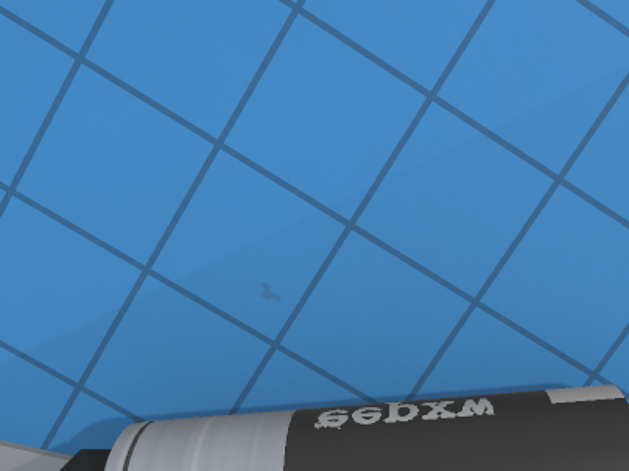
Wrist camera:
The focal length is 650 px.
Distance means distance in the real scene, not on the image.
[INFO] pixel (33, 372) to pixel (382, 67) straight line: 7 cm
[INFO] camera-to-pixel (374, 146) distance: 10 cm
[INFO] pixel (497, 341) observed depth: 10 cm
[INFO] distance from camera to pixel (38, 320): 11 cm
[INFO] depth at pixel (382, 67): 9 cm
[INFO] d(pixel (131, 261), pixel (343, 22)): 5 cm
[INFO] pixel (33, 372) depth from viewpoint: 11 cm
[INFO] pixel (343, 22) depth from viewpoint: 9 cm
